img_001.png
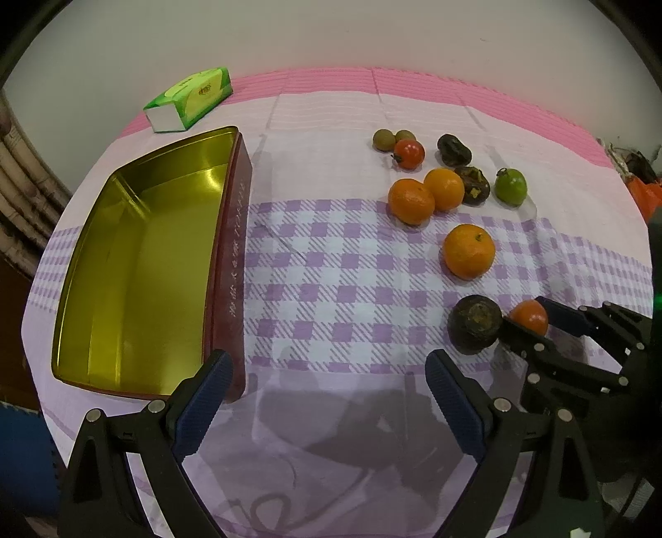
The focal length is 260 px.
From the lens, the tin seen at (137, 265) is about 0.194 meters away.
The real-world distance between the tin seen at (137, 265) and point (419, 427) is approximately 0.270 meters.
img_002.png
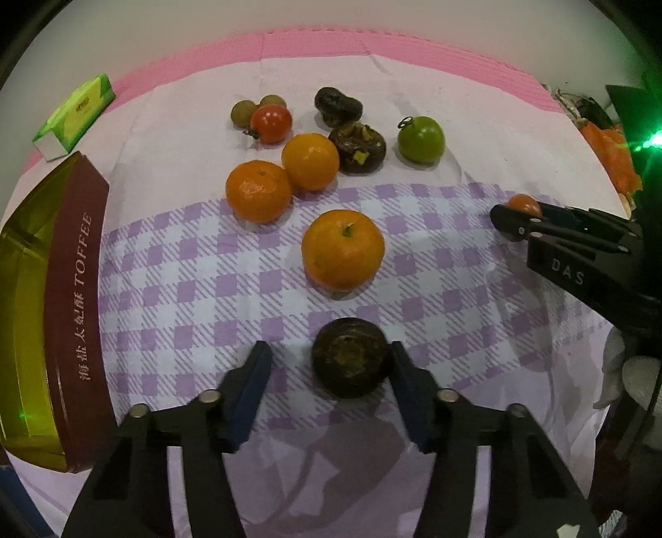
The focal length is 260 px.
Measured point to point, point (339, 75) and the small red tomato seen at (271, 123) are 0.142 meters apart.
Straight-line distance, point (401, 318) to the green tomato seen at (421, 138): 0.123 meters.
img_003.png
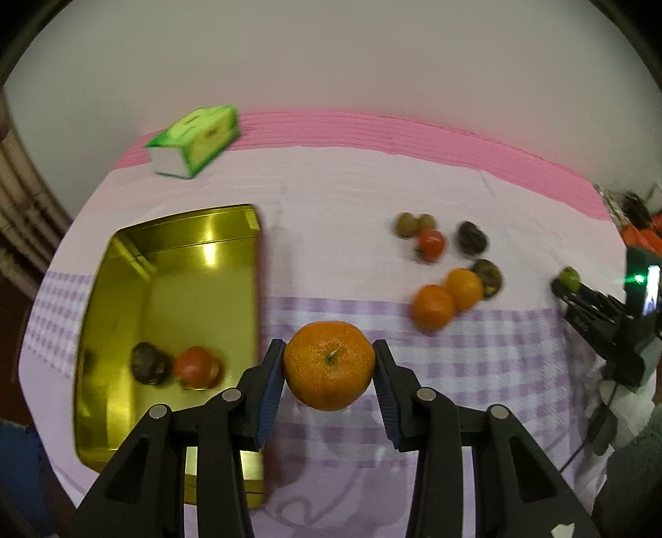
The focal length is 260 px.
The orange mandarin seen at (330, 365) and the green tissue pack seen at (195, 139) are 0.351 meters apart.
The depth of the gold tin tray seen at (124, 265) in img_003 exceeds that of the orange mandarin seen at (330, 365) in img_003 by 0.122 meters.
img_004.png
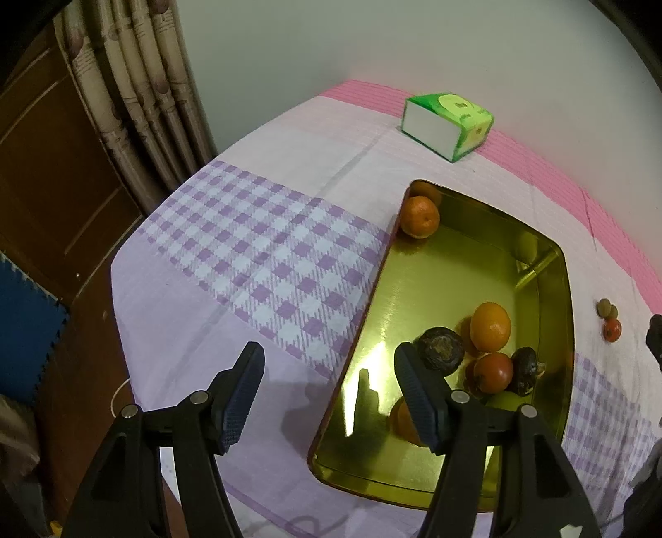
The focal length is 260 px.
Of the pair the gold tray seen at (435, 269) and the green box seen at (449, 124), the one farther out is the green box.
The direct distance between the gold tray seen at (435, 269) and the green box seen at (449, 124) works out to 0.207 meters.
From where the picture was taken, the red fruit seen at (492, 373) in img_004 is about 0.147 meters away.
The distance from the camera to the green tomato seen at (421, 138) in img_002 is 0.149 meters.
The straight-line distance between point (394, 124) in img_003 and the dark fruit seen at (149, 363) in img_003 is 0.497 meters.
